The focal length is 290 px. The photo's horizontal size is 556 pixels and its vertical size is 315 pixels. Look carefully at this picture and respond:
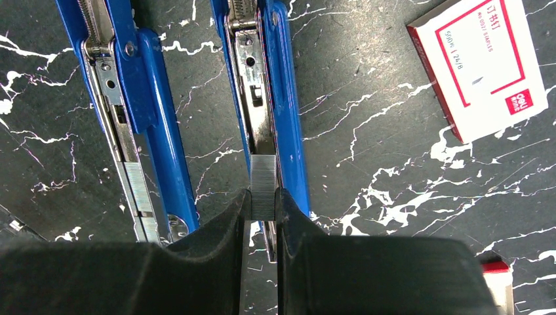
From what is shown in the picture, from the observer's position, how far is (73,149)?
194 mm

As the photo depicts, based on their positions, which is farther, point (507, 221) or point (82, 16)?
point (507, 221)

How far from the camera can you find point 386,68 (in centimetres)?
14.4

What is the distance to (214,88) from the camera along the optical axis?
0.524 feet

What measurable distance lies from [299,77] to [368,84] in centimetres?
3.7

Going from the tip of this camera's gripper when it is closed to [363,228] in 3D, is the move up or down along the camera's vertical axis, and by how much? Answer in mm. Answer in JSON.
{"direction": "down", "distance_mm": 30}

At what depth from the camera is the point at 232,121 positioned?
0.169m

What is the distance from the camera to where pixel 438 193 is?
179mm

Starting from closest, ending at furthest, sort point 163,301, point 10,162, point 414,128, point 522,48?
point 163,301 < point 522,48 < point 414,128 < point 10,162

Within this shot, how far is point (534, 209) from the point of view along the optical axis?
177 mm

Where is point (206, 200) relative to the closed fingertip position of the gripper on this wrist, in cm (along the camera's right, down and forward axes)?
(-4.4, 1.1, 5.4)

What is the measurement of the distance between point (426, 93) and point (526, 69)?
1.60 inches

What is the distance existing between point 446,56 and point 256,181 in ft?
0.348

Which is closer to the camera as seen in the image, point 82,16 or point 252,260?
point 82,16

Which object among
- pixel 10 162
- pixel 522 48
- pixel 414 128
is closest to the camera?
pixel 522 48

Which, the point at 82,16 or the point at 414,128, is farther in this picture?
the point at 414,128

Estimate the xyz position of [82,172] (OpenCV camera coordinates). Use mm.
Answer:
(-142, 9, 203)

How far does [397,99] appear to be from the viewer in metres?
0.152

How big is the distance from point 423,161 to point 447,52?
0.066 m

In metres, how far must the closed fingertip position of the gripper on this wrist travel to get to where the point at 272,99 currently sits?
0.049

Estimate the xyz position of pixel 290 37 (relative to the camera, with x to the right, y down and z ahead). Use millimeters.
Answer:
(6, -61, 141)

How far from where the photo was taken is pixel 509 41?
0.400 ft

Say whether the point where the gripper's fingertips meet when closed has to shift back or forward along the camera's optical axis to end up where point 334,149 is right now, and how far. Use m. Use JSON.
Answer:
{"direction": "forward", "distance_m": 0.022}

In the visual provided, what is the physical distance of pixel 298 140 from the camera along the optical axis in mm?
153

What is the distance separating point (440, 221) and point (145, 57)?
206 millimetres

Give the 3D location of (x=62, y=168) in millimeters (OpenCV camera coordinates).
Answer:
(-156, 6, 204)

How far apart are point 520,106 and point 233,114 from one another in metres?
0.147
